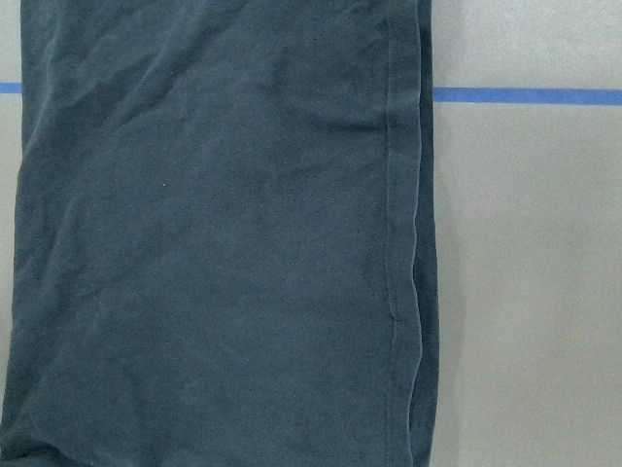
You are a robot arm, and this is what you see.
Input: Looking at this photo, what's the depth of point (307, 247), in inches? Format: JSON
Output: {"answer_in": 12.9}
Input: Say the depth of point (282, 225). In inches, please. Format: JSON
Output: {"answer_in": 13.1}
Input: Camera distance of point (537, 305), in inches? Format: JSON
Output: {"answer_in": 11.5}
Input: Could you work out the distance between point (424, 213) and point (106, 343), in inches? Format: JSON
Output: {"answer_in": 10.8}
